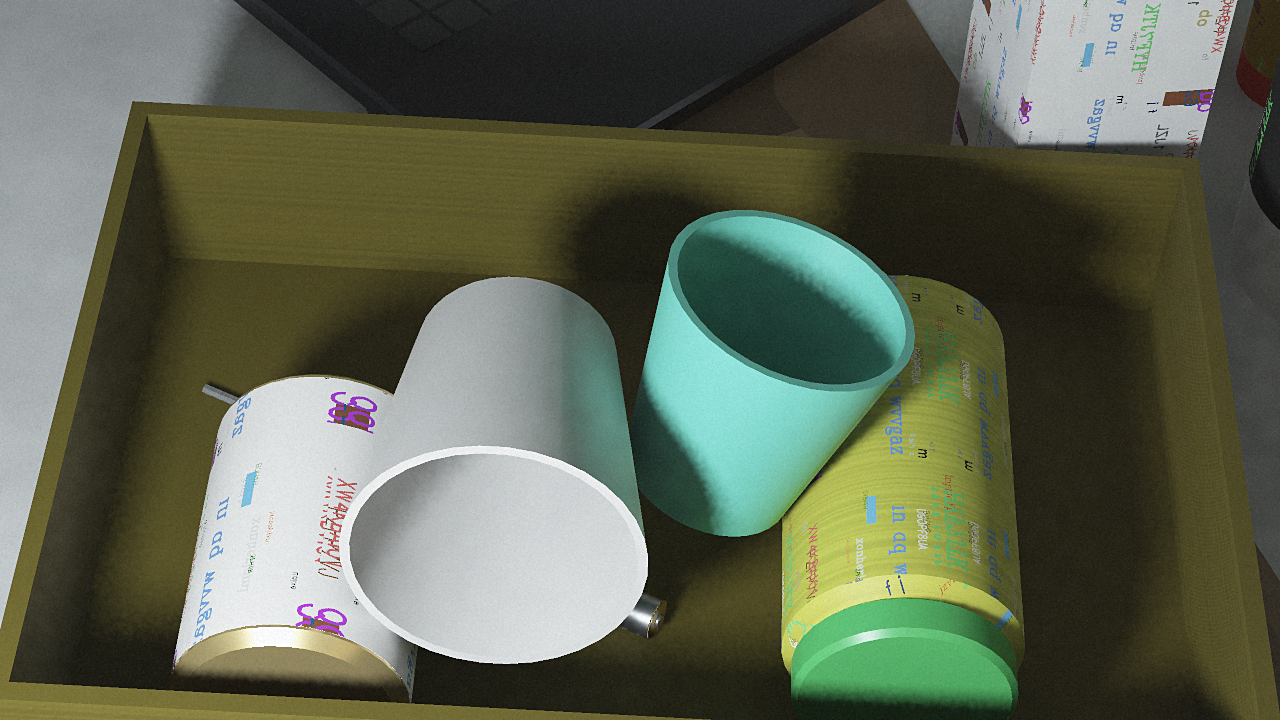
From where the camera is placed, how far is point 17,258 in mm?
1014

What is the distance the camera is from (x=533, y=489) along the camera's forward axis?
2.861 ft

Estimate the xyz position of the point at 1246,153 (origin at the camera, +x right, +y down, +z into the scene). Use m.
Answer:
(0.242, -0.082, 1.079)

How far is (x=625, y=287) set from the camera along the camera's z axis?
3.314 ft

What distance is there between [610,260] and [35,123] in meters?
0.242

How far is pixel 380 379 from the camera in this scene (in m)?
0.974

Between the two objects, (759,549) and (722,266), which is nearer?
(722,266)

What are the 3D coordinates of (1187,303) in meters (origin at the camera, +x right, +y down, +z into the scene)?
(0.190, -0.020, 0.937)

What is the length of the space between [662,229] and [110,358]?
0.207 metres

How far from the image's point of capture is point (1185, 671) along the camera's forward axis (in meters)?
0.899

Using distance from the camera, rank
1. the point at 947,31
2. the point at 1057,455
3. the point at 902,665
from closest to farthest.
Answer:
the point at 902,665 < the point at 1057,455 < the point at 947,31

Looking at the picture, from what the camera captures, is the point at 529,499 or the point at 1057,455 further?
the point at 1057,455

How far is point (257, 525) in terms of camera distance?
0.835 m

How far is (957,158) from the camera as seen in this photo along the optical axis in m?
0.959

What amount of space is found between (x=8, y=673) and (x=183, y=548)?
13.2 centimetres

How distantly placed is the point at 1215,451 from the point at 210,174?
37.0cm

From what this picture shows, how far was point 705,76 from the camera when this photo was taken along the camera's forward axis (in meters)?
1.079
